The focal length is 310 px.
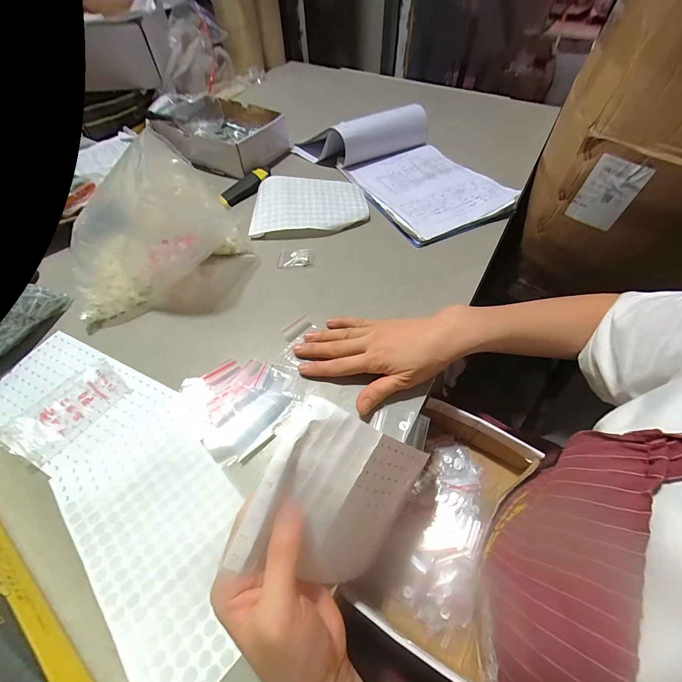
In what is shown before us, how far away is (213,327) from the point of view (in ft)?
1.359

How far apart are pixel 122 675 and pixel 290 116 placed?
4.108ft

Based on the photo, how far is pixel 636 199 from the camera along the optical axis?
18.85 inches

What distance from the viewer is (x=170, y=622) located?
9.46 inches

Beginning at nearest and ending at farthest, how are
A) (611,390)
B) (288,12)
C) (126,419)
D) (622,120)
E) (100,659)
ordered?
(100,659), (611,390), (126,419), (622,120), (288,12)

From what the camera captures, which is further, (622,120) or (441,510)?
(622,120)

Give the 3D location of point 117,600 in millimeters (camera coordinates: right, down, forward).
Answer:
(-180, 209, 248)

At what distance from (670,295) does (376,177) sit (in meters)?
0.477

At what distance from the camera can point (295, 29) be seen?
115.3 centimetres

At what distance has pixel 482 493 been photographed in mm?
378

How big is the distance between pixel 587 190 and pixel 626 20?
9.43 inches

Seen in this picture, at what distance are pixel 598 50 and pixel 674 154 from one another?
233mm

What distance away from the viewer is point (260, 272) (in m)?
0.466

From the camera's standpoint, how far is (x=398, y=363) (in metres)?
0.324

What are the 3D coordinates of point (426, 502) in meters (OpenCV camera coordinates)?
(0.106, 0.200, 0.382)

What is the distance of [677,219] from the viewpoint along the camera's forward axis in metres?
0.462

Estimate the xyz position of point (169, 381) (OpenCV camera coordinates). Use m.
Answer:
(-0.201, 0.048, 0.363)

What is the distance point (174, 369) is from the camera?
0.372m

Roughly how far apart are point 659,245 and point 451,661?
65.2cm

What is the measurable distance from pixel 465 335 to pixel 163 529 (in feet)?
1.112

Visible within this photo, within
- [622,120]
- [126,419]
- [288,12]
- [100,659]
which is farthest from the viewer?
[288,12]

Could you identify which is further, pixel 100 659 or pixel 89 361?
pixel 89 361

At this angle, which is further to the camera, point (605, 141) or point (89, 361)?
point (605, 141)
